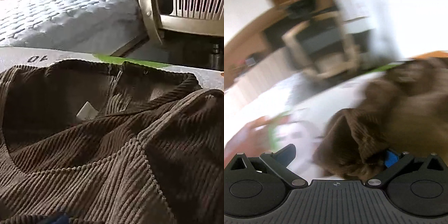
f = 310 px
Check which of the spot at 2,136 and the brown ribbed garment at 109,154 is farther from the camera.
The spot at 2,136.

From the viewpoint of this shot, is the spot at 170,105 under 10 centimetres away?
No.

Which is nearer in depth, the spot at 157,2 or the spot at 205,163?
The spot at 205,163.

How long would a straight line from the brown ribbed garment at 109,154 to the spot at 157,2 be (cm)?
94.0 centimetres.

